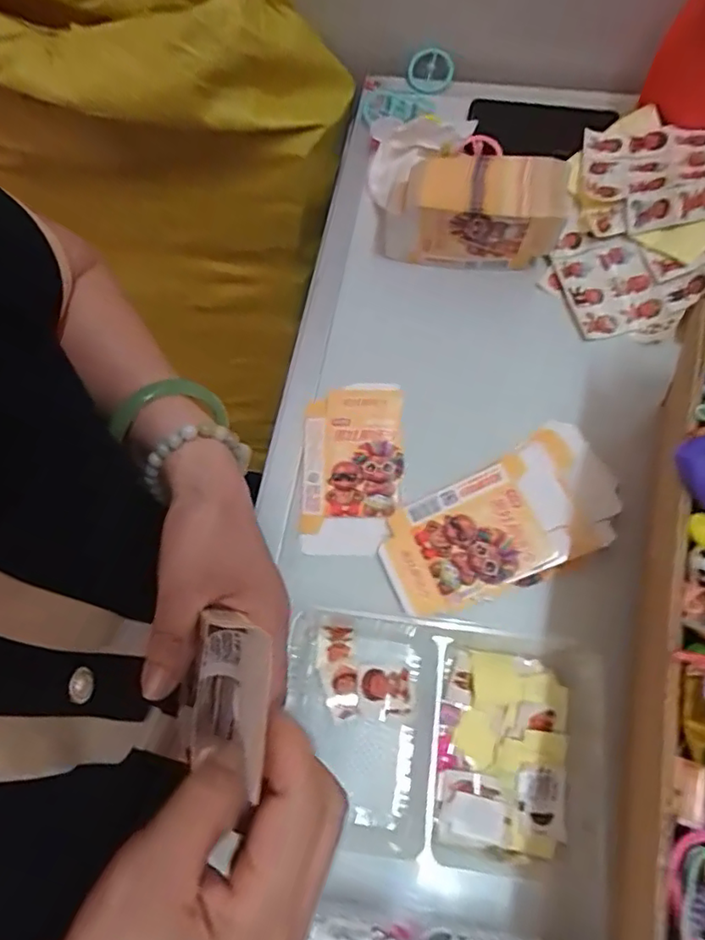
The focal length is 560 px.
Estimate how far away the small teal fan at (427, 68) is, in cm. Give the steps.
Edge pixels: (406, 71), (454, 71)
Real span ≈ 5.4 cm
Span in pixels = 454 - 406 = 48 px
Distance from the camera = focal length × real span / span in pixels = 560 × 5.4 / 48 = 63.0 cm
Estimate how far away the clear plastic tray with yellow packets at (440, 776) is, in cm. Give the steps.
Edge pixels: (287, 705), (602, 705)
Real span ≈ 21.7 cm
Span in pixels = 602 - 287 = 315 px
Distance from the camera = focal length × real span / span in pixels = 560 × 21.7 / 315 = 38.6 cm
